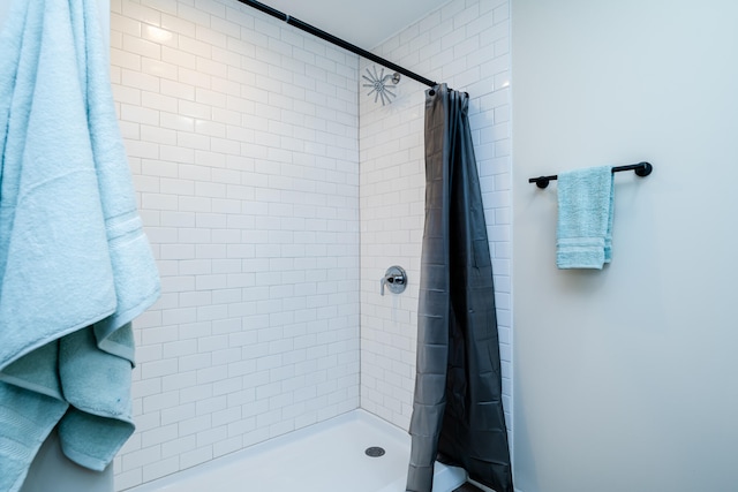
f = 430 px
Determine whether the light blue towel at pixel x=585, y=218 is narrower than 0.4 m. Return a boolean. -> True
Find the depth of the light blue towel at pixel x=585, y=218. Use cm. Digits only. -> 152.2
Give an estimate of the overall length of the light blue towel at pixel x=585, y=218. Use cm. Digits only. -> 35.0
